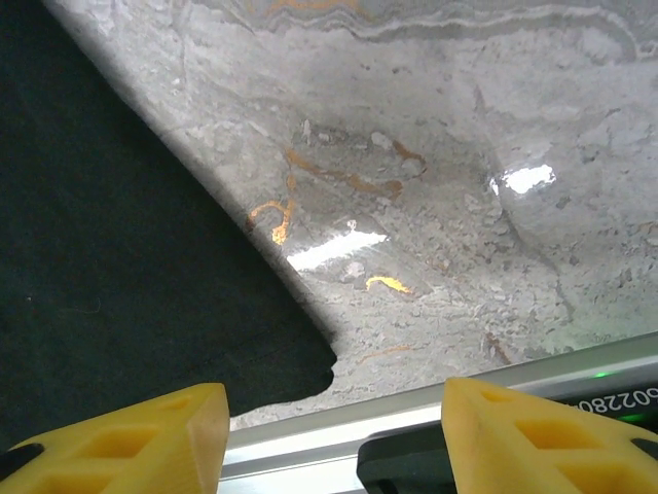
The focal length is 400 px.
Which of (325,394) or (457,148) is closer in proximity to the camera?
(457,148)

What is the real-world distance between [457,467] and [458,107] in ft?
0.28

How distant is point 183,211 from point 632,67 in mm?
125

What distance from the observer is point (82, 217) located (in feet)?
0.43

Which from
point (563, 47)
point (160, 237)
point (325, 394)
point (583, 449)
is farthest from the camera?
point (325, 394)

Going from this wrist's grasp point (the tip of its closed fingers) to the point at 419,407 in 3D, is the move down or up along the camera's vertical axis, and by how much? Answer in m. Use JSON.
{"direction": "down", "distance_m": 0.024}

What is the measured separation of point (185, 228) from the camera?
0.13 m

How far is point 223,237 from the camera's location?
12.9 centimetres

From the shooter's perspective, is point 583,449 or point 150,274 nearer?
point 583,449

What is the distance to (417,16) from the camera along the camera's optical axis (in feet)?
0.31

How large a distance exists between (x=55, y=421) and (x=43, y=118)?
0.454 feet

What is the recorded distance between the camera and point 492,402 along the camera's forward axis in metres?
0.08

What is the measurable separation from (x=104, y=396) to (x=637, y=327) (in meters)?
0.20

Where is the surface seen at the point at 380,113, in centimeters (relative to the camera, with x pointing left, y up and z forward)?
(-1.3, 3.5, 10.6)

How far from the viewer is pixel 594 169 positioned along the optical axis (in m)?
0.10

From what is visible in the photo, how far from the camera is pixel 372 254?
4.92 inches

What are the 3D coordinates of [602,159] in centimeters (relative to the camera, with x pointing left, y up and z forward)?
(-7.1, 2.3, 10.3)

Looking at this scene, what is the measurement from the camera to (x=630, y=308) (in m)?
0.12

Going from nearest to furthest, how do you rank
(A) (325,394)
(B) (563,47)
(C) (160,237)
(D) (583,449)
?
(D) (583,449), (B) (563,47), (C) (160,237), (A) (325,394)

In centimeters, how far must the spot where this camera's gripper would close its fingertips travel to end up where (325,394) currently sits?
6.5

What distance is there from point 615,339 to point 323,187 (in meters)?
0.10

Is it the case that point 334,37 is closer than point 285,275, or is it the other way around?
point 334,37

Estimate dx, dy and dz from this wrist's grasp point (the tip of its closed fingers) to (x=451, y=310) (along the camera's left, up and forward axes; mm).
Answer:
(-38, 15, 36)

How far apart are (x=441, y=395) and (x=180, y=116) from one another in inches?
5.03

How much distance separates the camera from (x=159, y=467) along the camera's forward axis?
0.06 metres

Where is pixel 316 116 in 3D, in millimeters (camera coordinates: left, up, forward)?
(4, 36, 109)

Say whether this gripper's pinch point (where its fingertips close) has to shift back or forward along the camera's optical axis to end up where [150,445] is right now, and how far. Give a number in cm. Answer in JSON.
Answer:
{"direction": "back", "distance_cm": 2.9}
